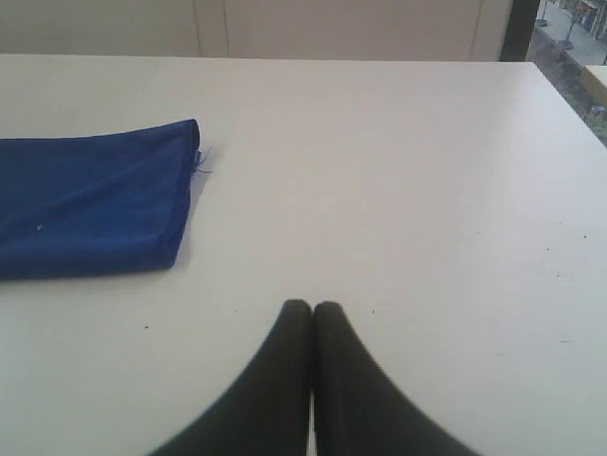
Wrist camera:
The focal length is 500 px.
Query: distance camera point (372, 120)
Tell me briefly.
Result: It's roughly 548 millimetres from the lens.
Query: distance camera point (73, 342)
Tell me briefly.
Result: It's roughly 318 millimetres from the lens.
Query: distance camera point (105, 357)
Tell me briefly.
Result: It's roughly 308 millimetres from the lens.
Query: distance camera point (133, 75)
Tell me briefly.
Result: It's roughly 661 millimetres from the lens.
